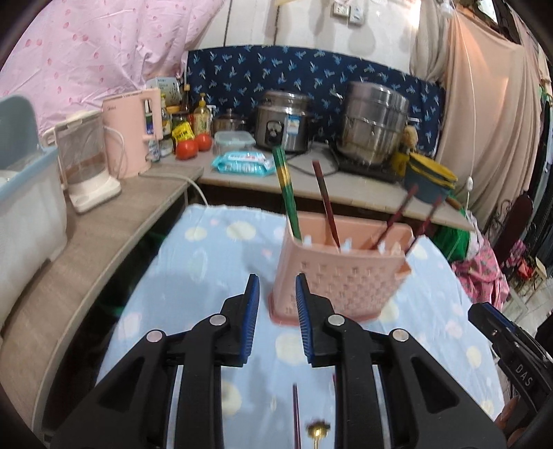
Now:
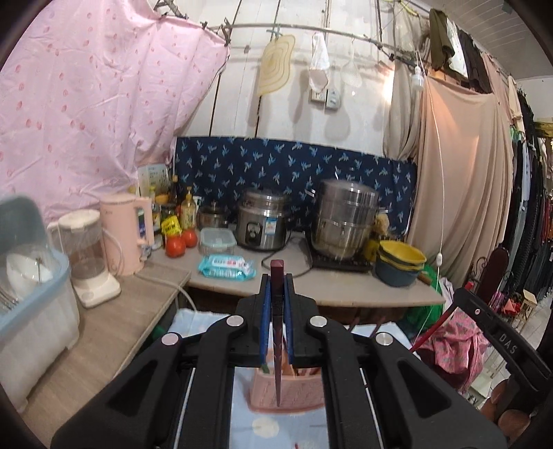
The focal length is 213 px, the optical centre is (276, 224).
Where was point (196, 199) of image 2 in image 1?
[210, 107]
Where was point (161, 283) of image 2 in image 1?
[169, 178]
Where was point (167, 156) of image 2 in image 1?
[178, 70]
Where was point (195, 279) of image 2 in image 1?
[209, 176]
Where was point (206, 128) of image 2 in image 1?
[220, 41]
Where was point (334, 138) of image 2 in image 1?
[359, 51]
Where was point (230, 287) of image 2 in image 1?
[248, 181]
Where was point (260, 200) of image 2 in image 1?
[281, 98]
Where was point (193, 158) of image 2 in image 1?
[206, 69]
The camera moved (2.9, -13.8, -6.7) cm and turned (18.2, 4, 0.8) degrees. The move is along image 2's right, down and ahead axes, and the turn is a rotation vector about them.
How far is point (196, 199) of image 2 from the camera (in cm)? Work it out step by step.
Same point in image 1: (210, 107)
Lens distortion: too large to triangulate
Depth ≈ 113.5 cm
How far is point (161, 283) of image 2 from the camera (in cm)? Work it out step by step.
Same point in image 1: (169, 178)
Lens distortion: too large to triangulate
Depth ≈ 56.4 cm
